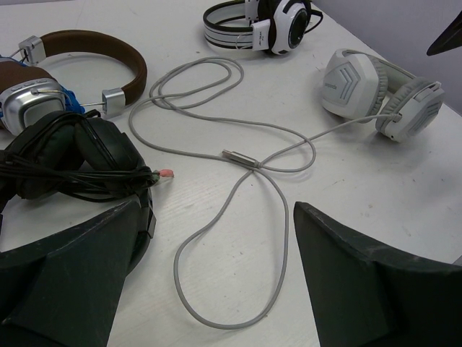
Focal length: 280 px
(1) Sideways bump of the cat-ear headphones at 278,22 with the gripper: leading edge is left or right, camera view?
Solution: Right
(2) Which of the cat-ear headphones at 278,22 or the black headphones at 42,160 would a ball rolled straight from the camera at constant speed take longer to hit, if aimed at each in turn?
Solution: The cat-ear headphones
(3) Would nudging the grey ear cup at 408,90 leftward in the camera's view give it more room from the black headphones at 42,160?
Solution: No
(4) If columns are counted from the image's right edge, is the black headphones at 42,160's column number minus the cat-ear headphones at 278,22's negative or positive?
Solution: Positive
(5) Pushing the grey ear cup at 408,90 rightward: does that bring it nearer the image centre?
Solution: No
